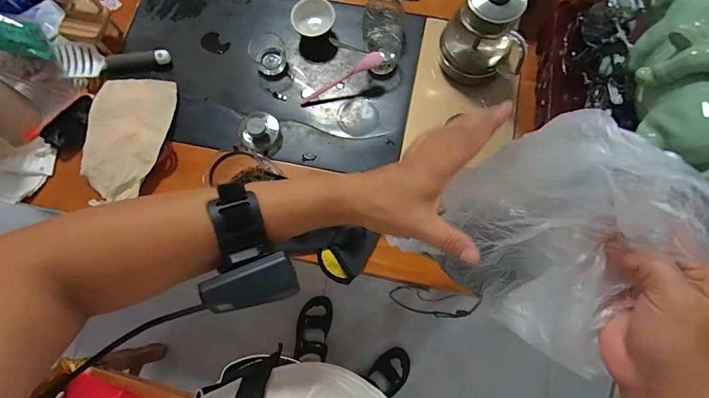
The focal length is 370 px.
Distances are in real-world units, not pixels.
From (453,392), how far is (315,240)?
987 millimetres

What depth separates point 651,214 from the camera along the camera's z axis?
9.36 inches

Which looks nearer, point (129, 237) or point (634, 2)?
point (129, 237)

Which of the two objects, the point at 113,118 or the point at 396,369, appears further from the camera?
the point at 396,369

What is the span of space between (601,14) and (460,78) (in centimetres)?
24.1

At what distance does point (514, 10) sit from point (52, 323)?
69.3cm

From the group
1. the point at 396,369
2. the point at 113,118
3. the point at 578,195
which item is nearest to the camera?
the point at 578,195

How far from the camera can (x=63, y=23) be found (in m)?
0.72

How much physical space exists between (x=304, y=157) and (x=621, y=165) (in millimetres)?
536

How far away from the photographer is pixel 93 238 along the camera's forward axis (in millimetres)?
241

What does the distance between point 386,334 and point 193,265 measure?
3.673 feet

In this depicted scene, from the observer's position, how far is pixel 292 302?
134.3cm

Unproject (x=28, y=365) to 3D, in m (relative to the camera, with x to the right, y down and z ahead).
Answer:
(-0.176, 0.090, 0.202)

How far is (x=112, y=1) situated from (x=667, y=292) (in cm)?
102.1

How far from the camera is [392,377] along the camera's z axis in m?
1.21

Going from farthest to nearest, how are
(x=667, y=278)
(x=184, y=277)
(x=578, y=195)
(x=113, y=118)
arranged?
(x=113, y=118), (x=184, y=277), (x=578, y=195), (x=667, y=278)

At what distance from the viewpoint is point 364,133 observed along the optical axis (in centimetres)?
71.5

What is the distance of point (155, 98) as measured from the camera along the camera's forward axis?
2.272 ft

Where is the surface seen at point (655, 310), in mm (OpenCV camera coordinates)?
(192, 71, 238)

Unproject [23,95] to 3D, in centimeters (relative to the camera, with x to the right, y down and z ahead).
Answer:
(-64.5, -20.3, 72.7)

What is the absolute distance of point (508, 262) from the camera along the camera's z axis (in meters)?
0.39

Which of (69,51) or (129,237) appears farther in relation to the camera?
(69,51)

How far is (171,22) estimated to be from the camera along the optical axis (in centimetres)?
79.6
